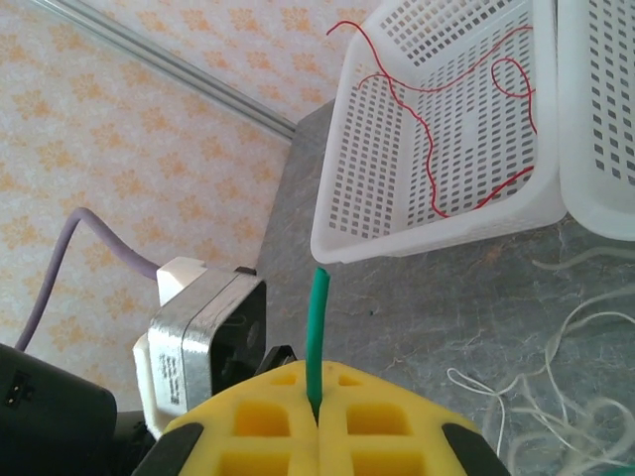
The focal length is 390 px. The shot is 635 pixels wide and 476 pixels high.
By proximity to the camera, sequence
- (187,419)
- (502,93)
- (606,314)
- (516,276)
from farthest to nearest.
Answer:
(502,93) → (516,276) → (606,314) → (187,419)

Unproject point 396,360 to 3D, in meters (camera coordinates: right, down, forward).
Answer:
(0.080, 0.135, 0.415)

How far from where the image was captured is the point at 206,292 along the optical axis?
0.445ft

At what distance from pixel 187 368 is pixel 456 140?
40.5cm

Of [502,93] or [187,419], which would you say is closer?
[187,419]

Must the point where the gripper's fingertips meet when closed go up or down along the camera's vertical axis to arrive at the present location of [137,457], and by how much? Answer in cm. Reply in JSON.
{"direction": "down", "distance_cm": 6.8}

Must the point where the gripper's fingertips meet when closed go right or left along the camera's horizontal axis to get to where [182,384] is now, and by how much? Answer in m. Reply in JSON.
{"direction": "left", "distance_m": 0.046}

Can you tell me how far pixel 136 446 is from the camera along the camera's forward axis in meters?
0.18

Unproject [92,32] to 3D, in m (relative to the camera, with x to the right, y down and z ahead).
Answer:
(-0.425, -0.377, 0.714)

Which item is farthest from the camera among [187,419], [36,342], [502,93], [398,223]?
[36,342]

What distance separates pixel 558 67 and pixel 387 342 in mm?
306

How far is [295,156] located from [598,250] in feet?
2.08

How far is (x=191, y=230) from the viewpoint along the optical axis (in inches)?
31.24

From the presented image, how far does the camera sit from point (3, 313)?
616 millimetres

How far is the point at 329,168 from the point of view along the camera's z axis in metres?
0.46

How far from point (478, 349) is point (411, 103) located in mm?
341

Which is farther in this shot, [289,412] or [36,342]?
[36,342]

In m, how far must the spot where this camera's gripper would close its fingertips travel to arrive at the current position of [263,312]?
0.07

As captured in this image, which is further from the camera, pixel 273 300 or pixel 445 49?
pixel 273 300

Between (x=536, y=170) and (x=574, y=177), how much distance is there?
2.4 cm

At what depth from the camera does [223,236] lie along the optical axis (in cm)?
82.9

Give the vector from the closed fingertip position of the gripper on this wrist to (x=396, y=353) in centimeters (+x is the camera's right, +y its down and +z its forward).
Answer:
(8.0, 9.3, 32.5)

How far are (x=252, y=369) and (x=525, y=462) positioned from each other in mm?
245

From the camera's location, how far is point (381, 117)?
513mm

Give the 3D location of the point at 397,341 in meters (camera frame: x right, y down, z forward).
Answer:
(0.083, 0.117, 0.423)

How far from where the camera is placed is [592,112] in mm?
231

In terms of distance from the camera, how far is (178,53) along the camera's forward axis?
76.2 cm
